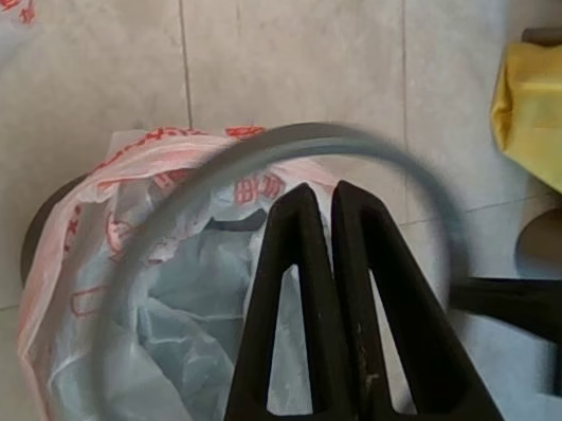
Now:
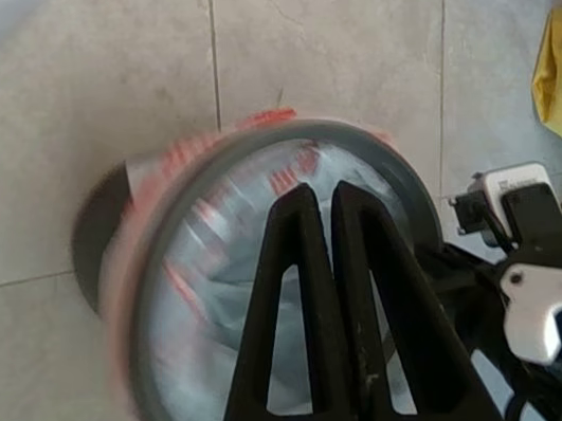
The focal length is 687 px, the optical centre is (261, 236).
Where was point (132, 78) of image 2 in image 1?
[110, 113]
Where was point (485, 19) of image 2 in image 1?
[443, 55]
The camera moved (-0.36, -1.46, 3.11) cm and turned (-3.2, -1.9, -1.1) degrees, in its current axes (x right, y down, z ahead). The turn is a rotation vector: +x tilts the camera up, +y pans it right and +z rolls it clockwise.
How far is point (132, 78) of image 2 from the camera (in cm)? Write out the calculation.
Same point in image 1: (110, 113)
Lens distortion: small
With the camera's turn undone = (110, 113) rotated by (3.2, 1.9, 1.1) degrees = (135, 71)
Shift in y = 71 - 78 = -7 px, too small to triangulate
Estimated depth: about 68.2 cm
